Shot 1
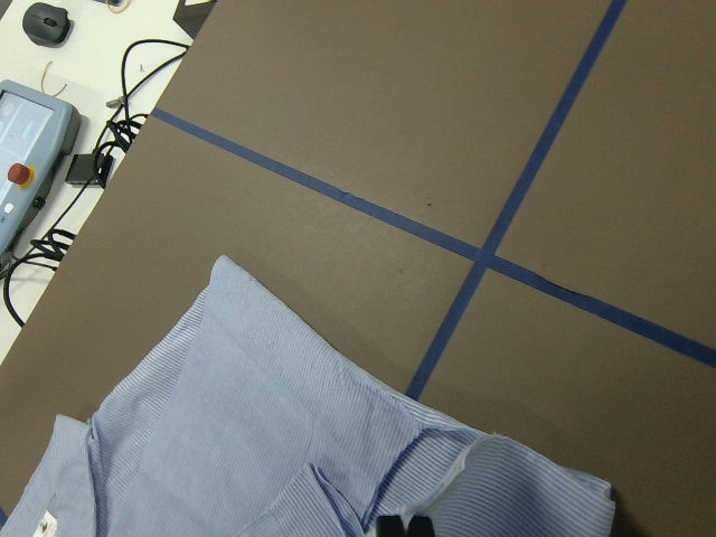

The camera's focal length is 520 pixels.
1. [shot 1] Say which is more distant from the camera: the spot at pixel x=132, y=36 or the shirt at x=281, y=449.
the spot at pixel x=132, y=36
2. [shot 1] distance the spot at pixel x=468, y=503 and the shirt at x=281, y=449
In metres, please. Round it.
0.18 meters
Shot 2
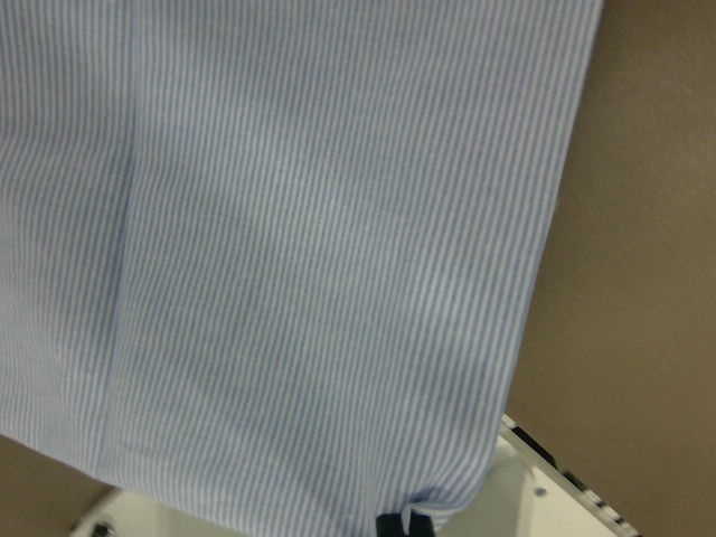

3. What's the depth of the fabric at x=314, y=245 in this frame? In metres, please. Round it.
0.20 meters
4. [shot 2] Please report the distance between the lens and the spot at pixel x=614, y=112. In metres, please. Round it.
0.21 meters
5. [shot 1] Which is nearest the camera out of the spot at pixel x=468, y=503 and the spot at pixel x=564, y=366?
the spot at pixel x=468, y=503
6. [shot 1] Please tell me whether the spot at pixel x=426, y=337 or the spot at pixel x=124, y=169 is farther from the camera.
the spot at pixel x=124, y=169
